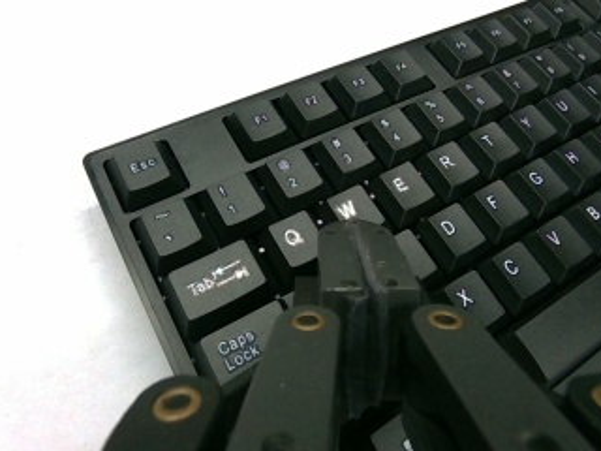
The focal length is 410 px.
Looking at this photo, is the keyboard at <483, 179> or the surface at <87, 115> farther from where the picture was taken? Answer in a sentence.
The surface at <87, 115> is the more distant one.
Tell me how far into the scene the surface at <573, 175> sits, measured from the camera. Tell me briefly.
13.1 cm.
How far back from the lens is the surface at <188, 96>? Tell me briefly.
Somewhere near 16.0 cm.
